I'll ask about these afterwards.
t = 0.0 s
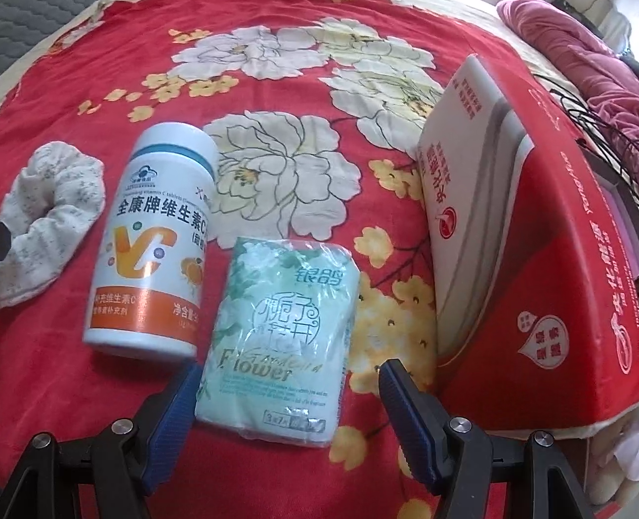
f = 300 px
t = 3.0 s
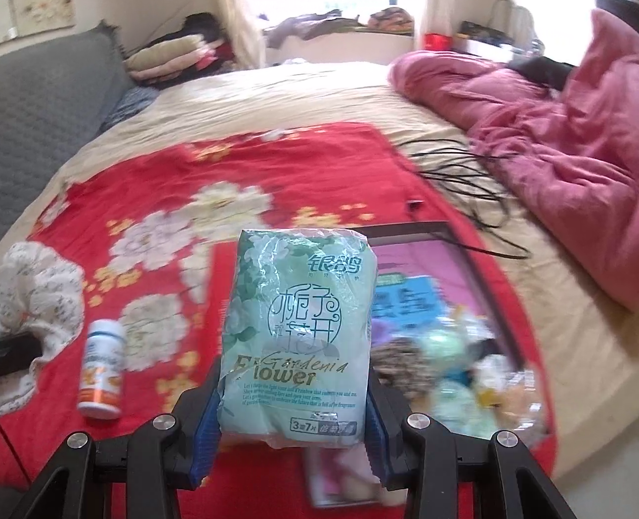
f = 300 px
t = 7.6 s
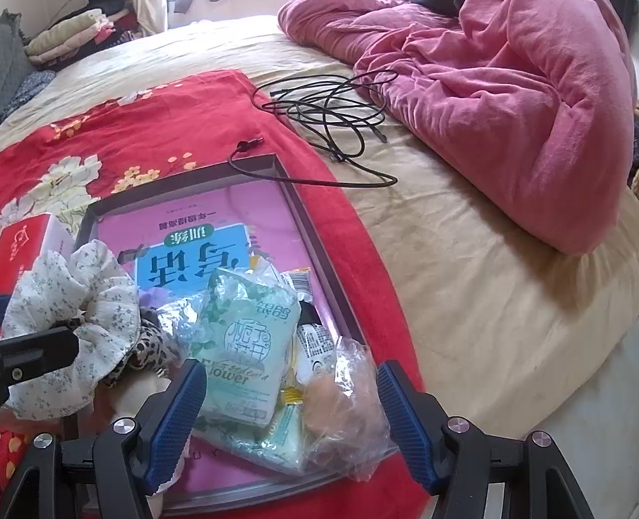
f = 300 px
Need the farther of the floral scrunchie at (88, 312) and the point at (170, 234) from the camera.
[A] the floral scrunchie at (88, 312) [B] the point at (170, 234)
B
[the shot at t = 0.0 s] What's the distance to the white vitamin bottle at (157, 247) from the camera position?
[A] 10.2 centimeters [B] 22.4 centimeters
A
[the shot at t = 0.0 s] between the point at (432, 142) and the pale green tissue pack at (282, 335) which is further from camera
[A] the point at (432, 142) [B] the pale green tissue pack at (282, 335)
A
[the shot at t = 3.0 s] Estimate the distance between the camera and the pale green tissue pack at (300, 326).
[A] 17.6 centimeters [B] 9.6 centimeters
B
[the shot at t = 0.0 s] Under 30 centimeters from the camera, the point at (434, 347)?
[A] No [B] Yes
B
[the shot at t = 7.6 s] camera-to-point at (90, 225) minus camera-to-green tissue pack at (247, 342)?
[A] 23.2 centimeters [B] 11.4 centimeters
B
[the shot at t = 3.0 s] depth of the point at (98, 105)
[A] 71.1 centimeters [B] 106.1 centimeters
B
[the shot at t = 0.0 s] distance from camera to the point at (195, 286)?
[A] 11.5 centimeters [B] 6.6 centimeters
A
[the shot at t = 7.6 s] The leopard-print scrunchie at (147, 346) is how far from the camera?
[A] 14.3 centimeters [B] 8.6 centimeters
A
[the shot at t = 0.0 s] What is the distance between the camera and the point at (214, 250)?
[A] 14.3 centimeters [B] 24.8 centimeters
A
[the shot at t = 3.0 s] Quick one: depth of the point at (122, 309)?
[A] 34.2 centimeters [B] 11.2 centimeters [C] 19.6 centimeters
A
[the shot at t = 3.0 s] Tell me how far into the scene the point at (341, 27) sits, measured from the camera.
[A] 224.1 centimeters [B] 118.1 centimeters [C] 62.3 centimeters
A
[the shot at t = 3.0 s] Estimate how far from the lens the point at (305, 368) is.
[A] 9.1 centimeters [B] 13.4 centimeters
A
